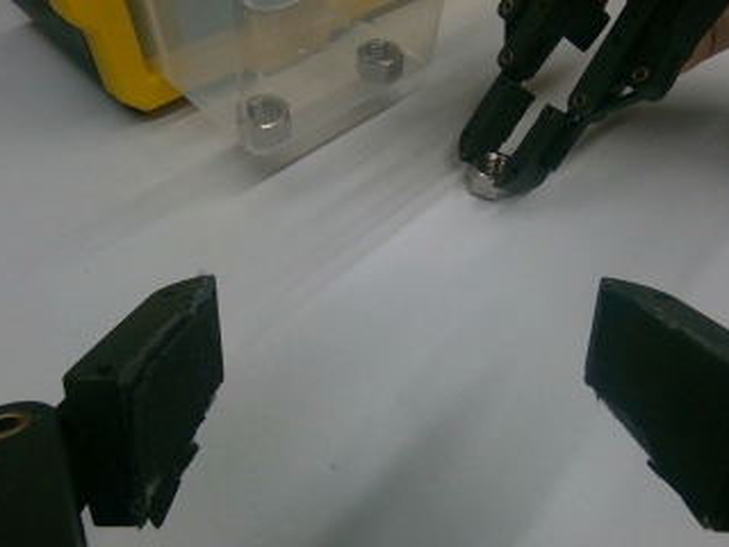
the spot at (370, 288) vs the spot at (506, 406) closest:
spot at (506, 406)
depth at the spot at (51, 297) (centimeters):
19.9
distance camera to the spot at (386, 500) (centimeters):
16.0
